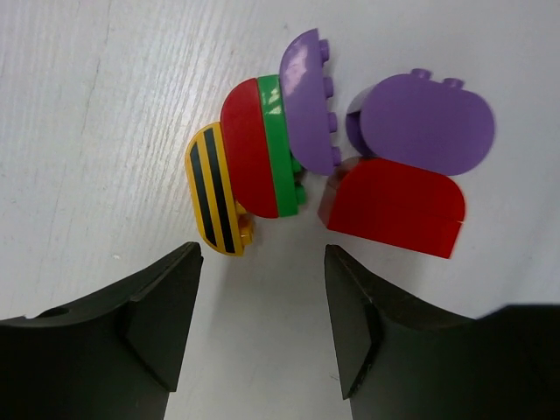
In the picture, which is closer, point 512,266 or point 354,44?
point 354,44

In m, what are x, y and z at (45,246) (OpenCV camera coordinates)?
(-0.130, 0.019, 0.195)

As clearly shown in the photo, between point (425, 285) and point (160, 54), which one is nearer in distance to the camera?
point (160, 54)

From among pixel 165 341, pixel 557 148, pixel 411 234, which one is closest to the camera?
pixel 165 341

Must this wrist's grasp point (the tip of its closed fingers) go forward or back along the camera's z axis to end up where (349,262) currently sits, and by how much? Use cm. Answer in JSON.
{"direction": "back", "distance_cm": 3.2}

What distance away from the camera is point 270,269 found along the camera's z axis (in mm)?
200

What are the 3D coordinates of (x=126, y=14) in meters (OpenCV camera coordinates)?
(-0.074, -0.100, 0.171)

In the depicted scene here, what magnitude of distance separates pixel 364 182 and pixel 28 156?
0.582 ft

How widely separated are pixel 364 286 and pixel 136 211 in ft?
0.464

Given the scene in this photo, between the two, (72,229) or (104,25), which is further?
(72,229)

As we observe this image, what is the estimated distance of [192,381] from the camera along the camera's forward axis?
214 millimetres

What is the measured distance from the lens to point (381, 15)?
173 mm

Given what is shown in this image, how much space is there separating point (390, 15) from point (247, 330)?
19.0cm

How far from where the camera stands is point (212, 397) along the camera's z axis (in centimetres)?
21.7

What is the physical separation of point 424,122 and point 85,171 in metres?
0.175

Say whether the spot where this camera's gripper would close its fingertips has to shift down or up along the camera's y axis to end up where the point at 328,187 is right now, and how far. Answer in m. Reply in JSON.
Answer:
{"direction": "up", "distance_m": 0.030}

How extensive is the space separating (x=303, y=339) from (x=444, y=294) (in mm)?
90

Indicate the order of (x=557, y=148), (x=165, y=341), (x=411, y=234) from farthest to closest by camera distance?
(x=557, y=148) > (x=411, y=234) > (x=165, y=341)

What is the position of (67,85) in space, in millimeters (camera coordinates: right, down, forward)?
(-107, -67, 177)

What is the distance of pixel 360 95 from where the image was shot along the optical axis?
0.561 ft

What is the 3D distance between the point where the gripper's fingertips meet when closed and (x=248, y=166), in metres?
0.039

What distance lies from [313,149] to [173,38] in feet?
0.306

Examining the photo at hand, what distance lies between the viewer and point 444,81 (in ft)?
0.506

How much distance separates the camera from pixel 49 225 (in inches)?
7.56

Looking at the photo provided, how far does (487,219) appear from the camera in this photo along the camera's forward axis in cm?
19.6

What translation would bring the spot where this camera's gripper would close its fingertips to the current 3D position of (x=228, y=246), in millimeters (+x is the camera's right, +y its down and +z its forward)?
(-16, -1, 16)

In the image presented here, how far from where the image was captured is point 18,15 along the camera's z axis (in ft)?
0.558
